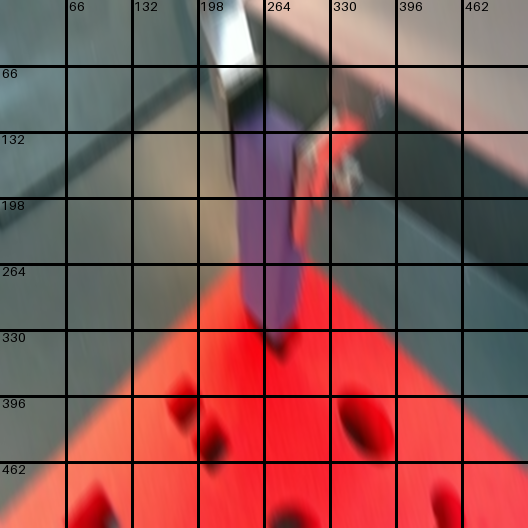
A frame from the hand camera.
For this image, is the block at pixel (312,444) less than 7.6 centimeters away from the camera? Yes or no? no
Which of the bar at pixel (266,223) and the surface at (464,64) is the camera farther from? the bar at pixel (266,223)
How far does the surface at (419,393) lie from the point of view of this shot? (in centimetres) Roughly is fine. approx. 20 centimeters
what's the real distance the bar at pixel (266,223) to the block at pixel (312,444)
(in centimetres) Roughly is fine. approx. 11 centimeters
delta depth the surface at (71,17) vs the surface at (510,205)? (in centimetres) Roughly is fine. approx. 7 centimeters
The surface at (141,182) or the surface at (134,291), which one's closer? the surface at (134,291)
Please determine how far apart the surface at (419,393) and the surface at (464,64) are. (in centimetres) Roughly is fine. approx. 18 centimeters
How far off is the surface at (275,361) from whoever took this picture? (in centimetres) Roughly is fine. approx. 21 centimeters
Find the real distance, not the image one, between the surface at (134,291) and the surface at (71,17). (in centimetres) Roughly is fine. approx. 25 centimeters
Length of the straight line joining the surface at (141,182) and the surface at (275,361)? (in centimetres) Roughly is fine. approx. 22 centimeters
